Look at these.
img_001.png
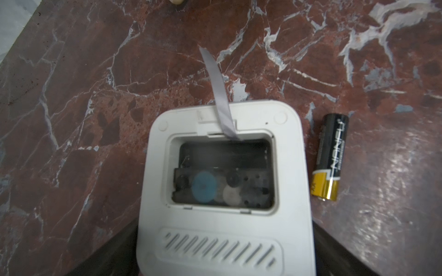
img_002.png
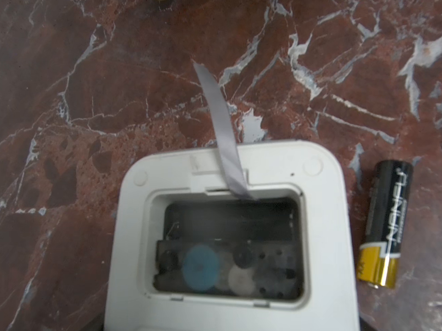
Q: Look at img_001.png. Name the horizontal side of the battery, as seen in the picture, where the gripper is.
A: left
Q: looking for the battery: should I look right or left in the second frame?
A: right
